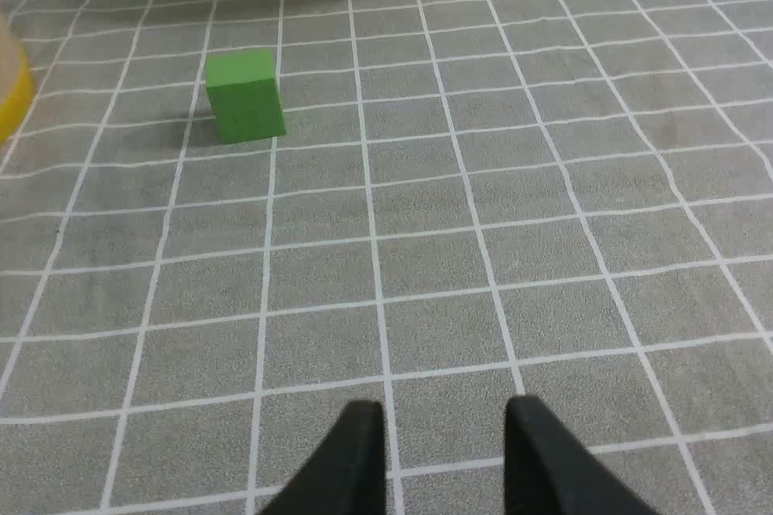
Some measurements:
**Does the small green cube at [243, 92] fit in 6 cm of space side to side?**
yes

